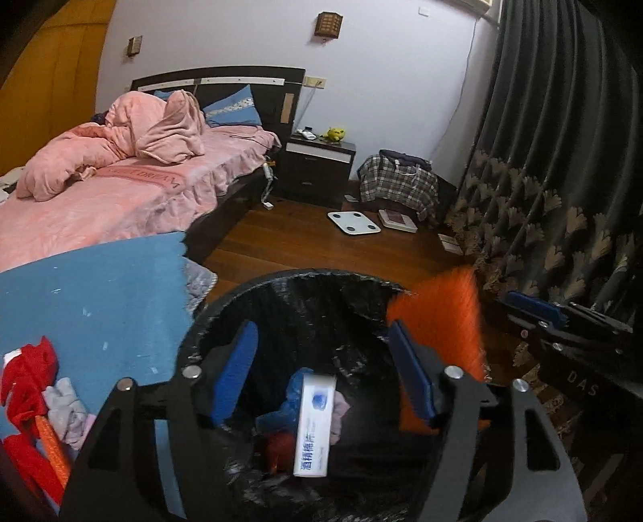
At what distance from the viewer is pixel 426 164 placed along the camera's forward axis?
174.3 cm

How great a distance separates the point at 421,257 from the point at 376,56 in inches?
64.86

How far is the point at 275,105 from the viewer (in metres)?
1.694

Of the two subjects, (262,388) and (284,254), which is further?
(284,254)

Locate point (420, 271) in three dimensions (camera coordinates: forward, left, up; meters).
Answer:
(1.395, -0.582, -0.043)

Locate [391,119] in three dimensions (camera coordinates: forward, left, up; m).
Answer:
(1.727, -0.563, 1.195)

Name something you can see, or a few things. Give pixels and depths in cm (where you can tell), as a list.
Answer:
- pink bed (100, 200)
- orange strip (52, 445)
- black-lined trash bin (281, 283): 32.7 cm
- white scale (353, 222): 170.4 cm
- orange bubble wrap (438, 321)
- dark curtain (562, 180)

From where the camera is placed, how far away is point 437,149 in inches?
70.95

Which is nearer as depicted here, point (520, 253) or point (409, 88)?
point (520, 253)

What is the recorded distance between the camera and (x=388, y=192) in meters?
1.823

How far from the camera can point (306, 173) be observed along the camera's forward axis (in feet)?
5.600

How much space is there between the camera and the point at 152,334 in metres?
0.219

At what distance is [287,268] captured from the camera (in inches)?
46.86

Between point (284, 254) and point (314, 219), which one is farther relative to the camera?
point (314, 219)

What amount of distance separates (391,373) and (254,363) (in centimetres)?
20.8

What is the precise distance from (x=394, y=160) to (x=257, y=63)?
4.729ft

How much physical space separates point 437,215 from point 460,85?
1.219m

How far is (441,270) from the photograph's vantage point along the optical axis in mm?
1453
